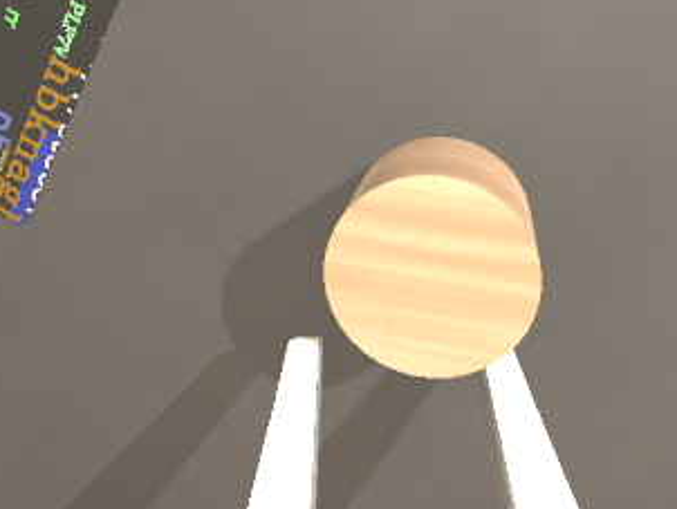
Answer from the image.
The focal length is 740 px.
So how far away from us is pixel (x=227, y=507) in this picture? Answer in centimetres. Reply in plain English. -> The depth of pixel (x=227, y=507) is 21.0 cm.
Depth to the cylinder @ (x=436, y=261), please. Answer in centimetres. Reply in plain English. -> Along the camera's viewing axis, the cylinder @ (x=436, y=261) is 13.8 cm out.
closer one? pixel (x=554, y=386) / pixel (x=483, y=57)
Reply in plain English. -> Of pixel (x=554, y=386) and pixel (x=483, y=57), the shallower in depth is pixel (x=483, y=57).
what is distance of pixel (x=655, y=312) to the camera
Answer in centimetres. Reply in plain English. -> The depth of pixel (x=655, y=312) is 16.8 cm.
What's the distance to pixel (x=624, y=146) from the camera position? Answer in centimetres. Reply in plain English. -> The distance from the camera to pixel (x=624, y=146) is 15.6 cm.
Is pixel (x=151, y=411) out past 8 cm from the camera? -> yep
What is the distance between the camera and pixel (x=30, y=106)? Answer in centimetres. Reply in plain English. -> Pixel (x=30, y=106) is at a depth of 17.8 cm.
